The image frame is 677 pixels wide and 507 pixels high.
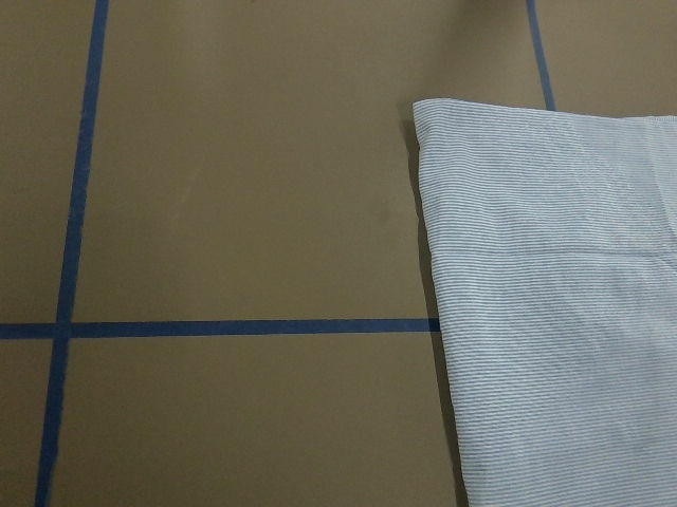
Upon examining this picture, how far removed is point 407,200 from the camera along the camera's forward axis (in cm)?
39.4

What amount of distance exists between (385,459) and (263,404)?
90mm

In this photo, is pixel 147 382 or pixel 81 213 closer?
pixel 147 382

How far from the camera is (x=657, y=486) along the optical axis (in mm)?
359

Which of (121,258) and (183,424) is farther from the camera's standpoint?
(121,258)

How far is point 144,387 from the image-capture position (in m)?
0.313

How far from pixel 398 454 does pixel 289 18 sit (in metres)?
0.360

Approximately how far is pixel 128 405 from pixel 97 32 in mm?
282

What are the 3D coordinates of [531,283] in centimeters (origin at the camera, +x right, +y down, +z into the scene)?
(15.2, 2.1, 38.9)

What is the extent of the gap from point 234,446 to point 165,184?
0.188 metres

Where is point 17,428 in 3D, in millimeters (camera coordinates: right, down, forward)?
(-192, 103, 292)

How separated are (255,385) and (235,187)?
14.4 centimetres

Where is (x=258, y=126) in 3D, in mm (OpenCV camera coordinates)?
(-63, -102, 385)

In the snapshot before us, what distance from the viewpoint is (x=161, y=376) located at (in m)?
0.317

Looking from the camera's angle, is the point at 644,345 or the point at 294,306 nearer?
the point at 294,306

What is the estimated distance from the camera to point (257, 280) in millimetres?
349

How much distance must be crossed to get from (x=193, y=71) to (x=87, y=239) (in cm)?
15.5

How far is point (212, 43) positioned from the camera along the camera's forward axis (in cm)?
39.9

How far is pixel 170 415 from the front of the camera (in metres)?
0.312

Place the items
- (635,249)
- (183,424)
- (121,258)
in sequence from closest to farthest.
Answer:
(183,424) → (121,258) → (635,249)

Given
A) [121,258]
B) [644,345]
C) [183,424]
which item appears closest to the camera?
[183,424]

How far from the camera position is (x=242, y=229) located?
0.358 m

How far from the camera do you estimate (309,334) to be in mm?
345
